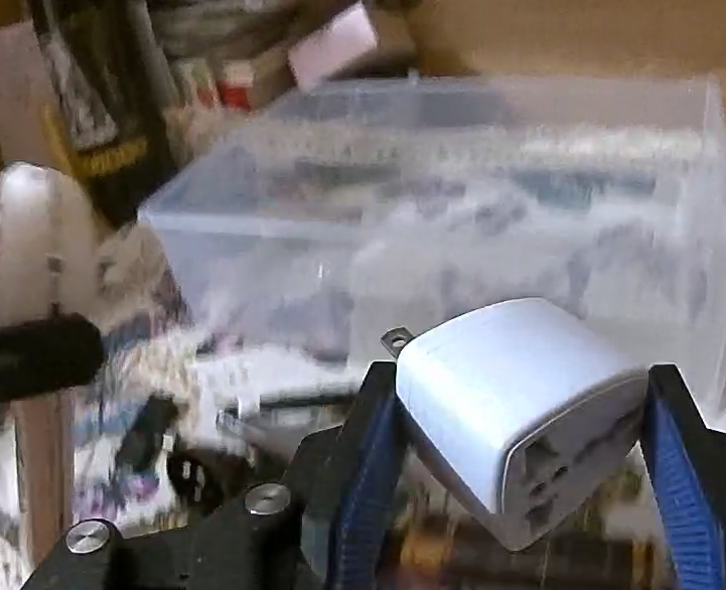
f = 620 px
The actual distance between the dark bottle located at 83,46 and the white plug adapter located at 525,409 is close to 40.1 cm.
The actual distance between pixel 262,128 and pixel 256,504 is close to 30.2 cm.
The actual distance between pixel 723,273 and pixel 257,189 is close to 27.1 cm.
